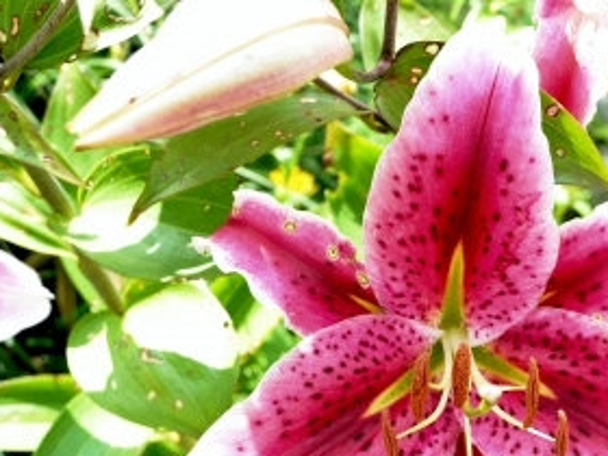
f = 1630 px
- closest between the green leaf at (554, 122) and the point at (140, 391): green leaf at (554, 122)
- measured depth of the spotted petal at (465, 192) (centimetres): 47.1
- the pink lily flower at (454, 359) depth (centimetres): 49.5
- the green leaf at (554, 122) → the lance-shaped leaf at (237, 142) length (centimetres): 9.5
